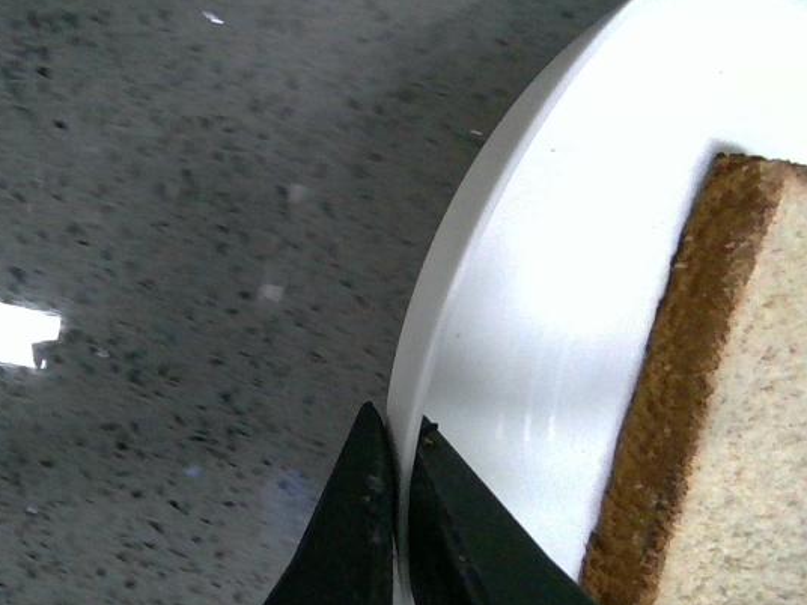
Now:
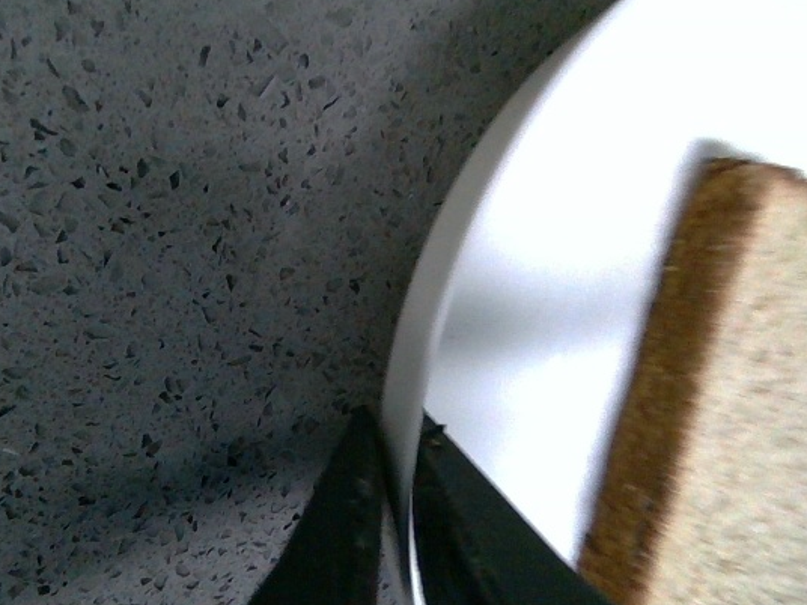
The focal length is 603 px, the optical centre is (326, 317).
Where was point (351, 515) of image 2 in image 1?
on the gripper
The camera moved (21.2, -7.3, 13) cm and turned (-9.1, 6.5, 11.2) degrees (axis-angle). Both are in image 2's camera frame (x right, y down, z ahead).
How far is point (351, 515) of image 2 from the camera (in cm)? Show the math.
Same point in image 1: it moves with the camera, so can't triangulate
Depth by eye: about 7.3 cm
